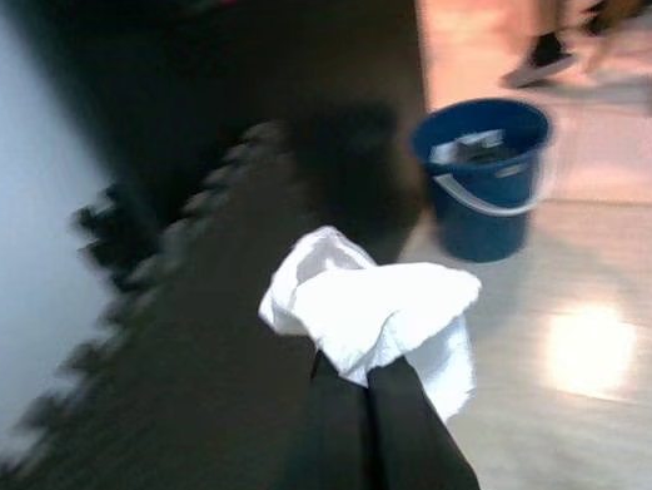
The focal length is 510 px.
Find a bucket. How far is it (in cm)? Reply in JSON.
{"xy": [484, 201], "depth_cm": 102.0}
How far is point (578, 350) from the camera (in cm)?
96.0
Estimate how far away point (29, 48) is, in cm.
50.1
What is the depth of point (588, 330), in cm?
98.4
